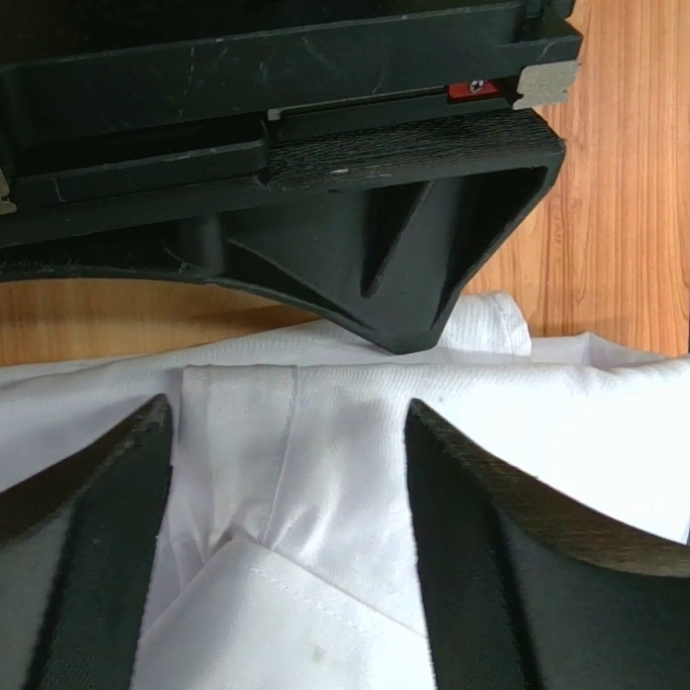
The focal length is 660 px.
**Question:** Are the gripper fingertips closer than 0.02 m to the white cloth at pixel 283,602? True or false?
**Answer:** False.

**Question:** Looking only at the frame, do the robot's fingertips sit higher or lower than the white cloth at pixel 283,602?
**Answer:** Higher.

